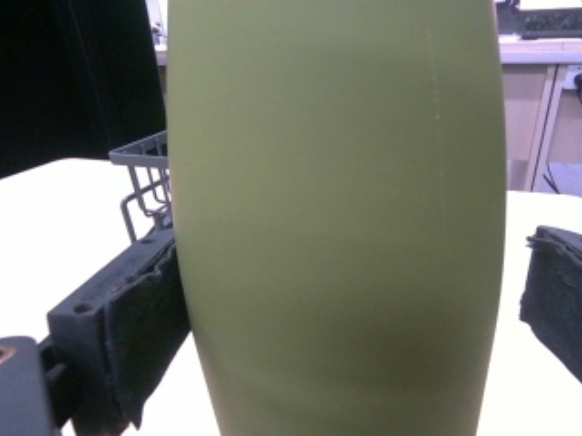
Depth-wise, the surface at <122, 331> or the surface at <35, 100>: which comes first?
surface at <122, 331>
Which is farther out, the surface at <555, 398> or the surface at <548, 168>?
surface at <548, 168>
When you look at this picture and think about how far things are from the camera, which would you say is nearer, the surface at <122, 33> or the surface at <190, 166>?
surface at <190, 166>
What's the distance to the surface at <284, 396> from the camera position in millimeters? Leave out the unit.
71
